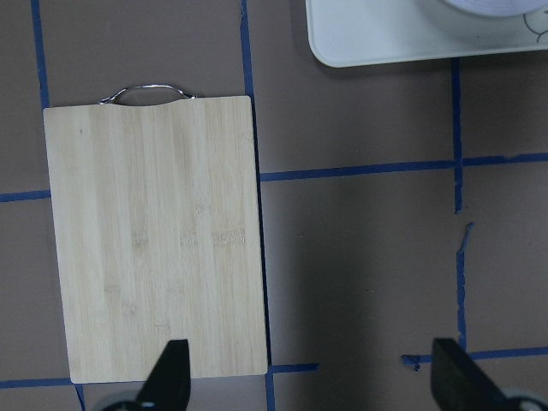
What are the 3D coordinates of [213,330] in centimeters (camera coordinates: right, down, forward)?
(-7.5, 14.8, 47.7)

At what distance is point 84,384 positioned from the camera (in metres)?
0.50

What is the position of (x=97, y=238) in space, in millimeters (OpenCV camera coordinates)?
(-211, 37, 468)

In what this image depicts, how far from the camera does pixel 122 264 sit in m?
0.47

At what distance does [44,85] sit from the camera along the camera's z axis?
463 mm

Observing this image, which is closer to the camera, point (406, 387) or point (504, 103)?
point (504, 103)

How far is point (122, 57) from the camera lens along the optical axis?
460mm

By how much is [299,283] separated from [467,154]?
0.818 ft

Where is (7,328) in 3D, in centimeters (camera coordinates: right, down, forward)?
(-33.3, 15.0, 49.0)

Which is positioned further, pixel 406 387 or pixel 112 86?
pixel 406 387

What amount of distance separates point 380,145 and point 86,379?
45.3cm

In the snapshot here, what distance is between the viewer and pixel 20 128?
468 millimetres

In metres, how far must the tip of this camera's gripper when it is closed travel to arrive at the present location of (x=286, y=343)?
0.35

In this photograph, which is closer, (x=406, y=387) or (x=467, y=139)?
(x=467, y=139)

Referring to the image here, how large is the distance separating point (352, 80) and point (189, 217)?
24.8 centimetres

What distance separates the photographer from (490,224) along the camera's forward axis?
0.47m

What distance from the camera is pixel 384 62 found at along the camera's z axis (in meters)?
0.46

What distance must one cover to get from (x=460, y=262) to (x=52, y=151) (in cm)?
49.7

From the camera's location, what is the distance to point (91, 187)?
1.517ft

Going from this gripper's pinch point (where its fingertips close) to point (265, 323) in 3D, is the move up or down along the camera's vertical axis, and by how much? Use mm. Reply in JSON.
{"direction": "down", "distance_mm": 85}

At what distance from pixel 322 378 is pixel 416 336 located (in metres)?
0.13

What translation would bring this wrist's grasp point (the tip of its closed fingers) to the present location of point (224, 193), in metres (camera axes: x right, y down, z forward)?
(-0.072, -0.074, 0.301)

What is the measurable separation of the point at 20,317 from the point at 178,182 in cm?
26.2

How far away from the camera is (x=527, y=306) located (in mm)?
479

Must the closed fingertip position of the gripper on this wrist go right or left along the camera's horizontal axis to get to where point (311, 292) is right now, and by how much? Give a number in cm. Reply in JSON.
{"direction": "right", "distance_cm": 3.0}
